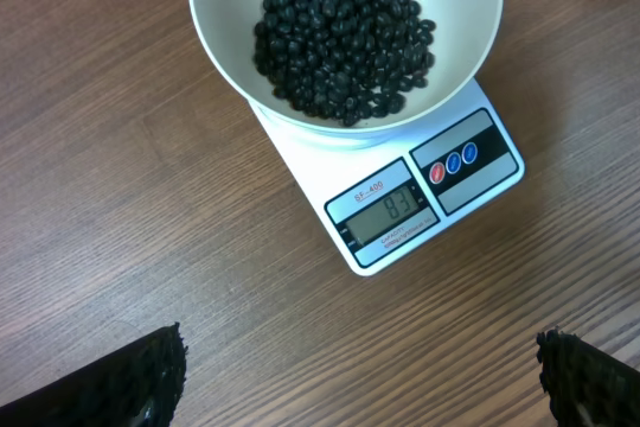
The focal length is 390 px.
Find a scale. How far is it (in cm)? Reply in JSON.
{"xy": [392, 190], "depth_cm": 27.9}
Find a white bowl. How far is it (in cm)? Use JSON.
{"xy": [467, 18], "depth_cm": 23.8}
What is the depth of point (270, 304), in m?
0.288
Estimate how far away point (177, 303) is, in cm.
28.4
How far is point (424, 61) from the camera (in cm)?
26.1
